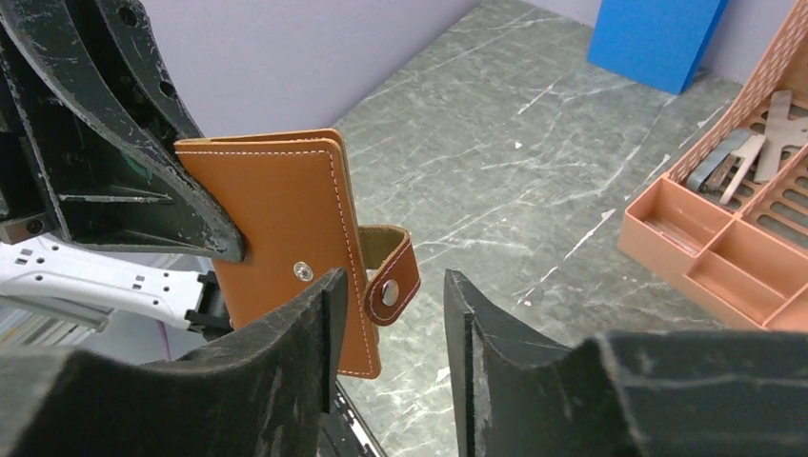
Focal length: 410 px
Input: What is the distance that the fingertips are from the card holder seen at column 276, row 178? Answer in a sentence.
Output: I estimate 5.6 cm.
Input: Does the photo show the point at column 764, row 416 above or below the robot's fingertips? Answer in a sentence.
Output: In the photo, the point at column 764, row 416 is below the robot's fingertips.
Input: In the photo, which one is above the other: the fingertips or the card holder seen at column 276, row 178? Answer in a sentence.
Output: The card holder seen at column 276, row 178 appears above the fingertips in the photo.
